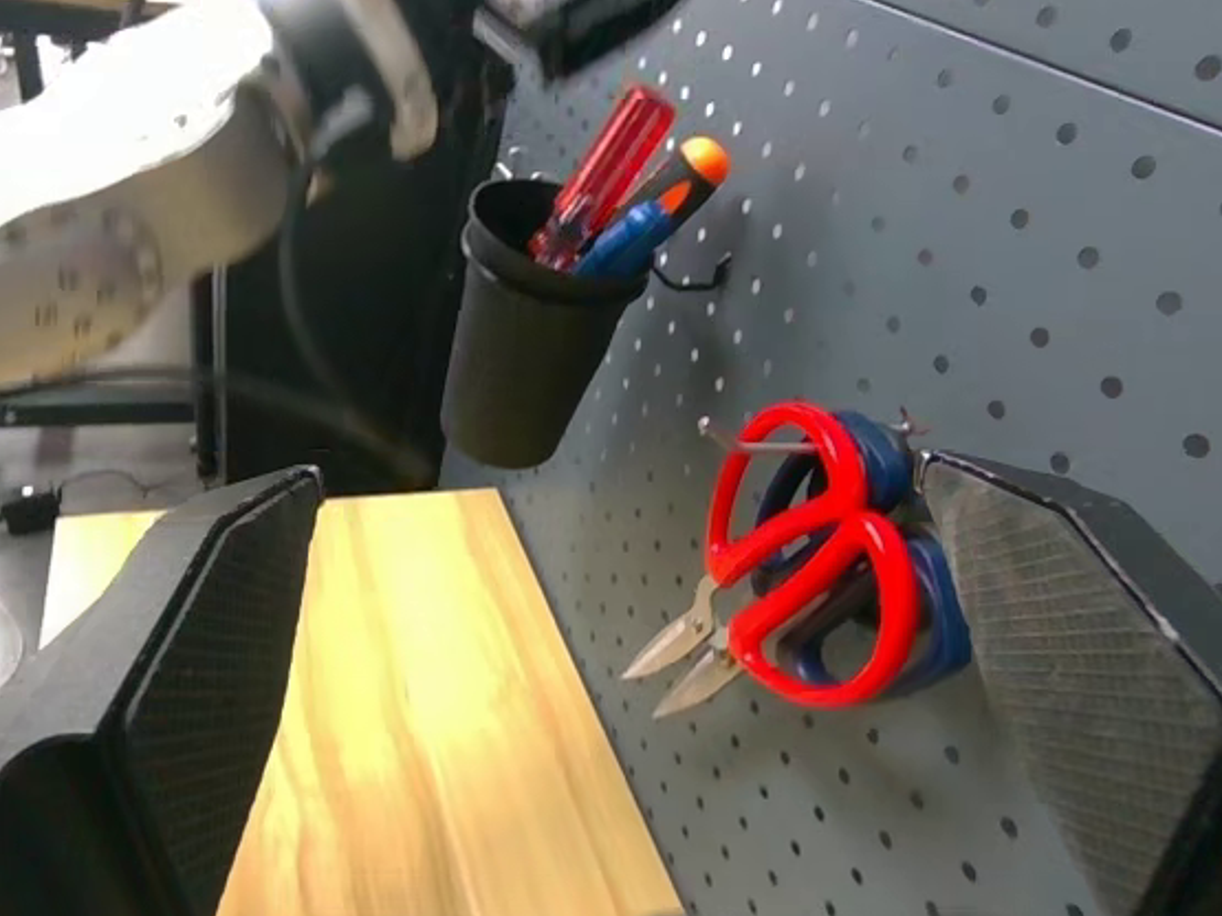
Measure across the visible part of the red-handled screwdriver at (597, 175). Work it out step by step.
Actual span ≈ 2.0 cm
Edge pixels: (581, 165), (626, 194)
Apparent span = √((626 − 581)² + (194 − 165)²) = 54 px
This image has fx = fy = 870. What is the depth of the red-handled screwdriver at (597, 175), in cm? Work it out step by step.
Distance from the camera = focal length × actual span ÷ apparent span = 870 × 2.0 ÷ 54 = 32.2 cm
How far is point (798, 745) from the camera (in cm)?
32.5
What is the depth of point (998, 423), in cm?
24.0
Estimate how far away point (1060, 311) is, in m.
0.221
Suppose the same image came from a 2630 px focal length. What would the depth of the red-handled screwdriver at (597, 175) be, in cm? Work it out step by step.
Distance from the camera = focal length × actual span ÷ apparent span = 2630 × 2.0 ÷ 54 = 97.4 cm
